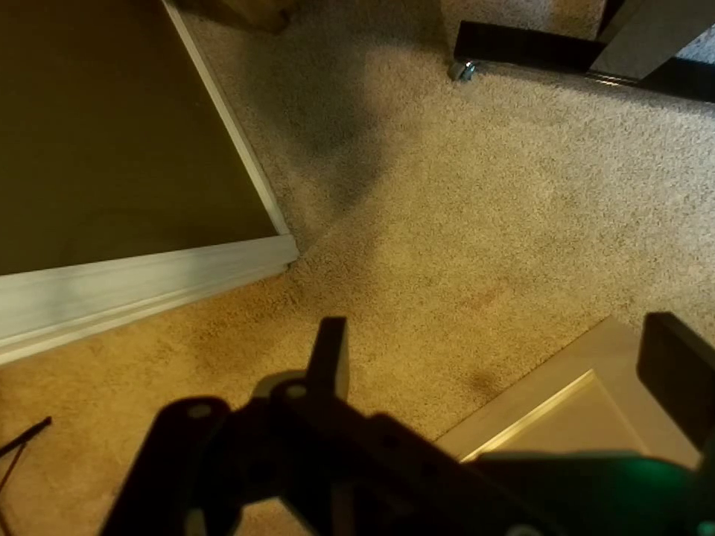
Prompt: depth of point (588, 283)
Measure in meters.
Response: 1.23 m

Prompt: depth of point (579, 368)
Measure in meters.
Response: 1.08 m

Prompt: depth of point (350, 394)
Measure in meters.
Response: 1.40 m

Prompt: depth of point (375, 129)
Measure in meters.
Response: 1.30 m

Prompt: depth of point (261, 406)
Measure in meters.
Response: 0.12 m

Prompt: depth of point (669, 119)
Measure in meters.
Response: 1.15 m

Prompt: What's the range from the camera to point (372, 257)? Measure in meters.
Response: 1.34 m

